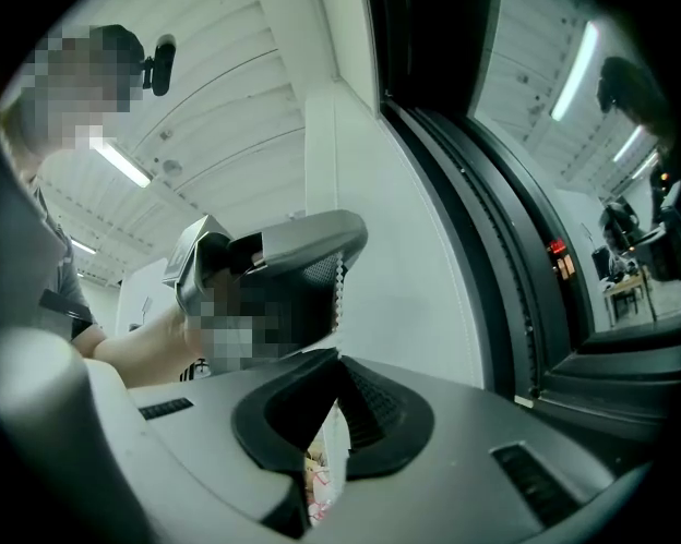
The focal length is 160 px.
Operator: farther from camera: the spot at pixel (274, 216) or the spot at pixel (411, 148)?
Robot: The spot at pixel (274, 216)
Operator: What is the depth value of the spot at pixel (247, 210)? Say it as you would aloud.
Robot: One hundred eighty-nine centimetres
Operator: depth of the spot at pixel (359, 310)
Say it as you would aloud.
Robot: Twenty-three centimetres
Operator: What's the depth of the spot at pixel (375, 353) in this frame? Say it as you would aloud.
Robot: Twenty-one centimetres
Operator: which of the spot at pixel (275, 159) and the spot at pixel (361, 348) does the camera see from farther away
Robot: The spot at pixel (275, 159)
